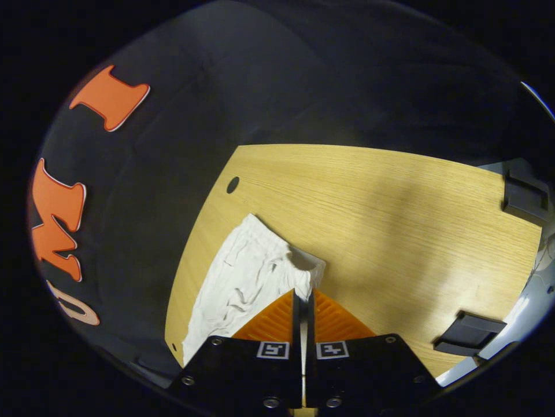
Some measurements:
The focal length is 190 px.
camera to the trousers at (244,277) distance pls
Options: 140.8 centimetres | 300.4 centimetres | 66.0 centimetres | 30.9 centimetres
30.9 centimetres
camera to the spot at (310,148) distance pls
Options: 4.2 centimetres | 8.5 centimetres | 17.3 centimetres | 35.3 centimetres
35.3 centimetres
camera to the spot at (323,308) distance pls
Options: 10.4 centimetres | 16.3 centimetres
10.4 centimetres
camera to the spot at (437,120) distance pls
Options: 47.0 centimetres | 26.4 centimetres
47.0 centimetres
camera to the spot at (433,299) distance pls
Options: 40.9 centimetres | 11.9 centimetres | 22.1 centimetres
11.9 centimetres
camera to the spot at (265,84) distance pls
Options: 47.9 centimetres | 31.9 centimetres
47.9 centimetres
